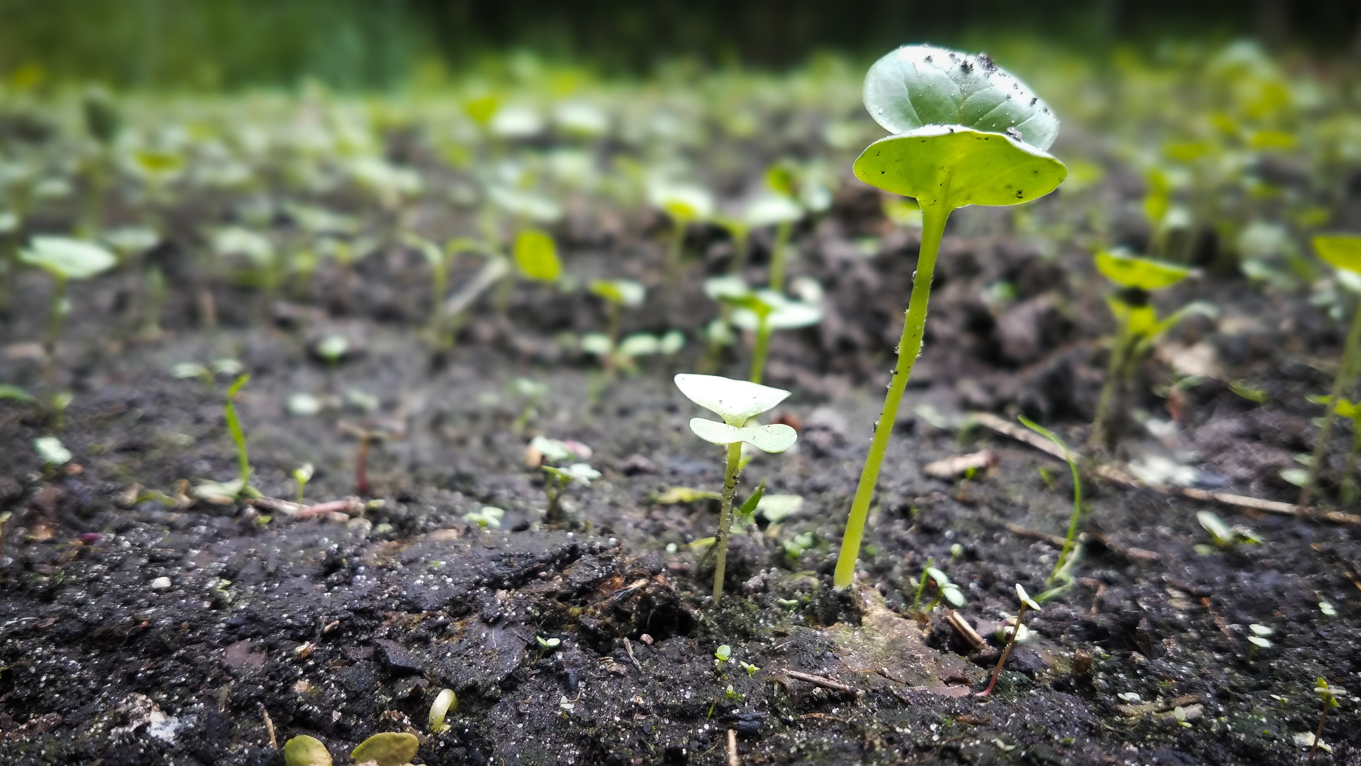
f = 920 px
Input: How wide does the tiny green sprout located at (943, 176) measure?
(A) 18 mm (B) 28 mm
Output: A
Input: What size is the pale green upper leaf located at (958, 167) along its longest edge in mm?
Output: 18 mm
Input: The small seedling's stem located at (896, 389) — real length?
(A) 39 mm (B) 20 mm
Output: A
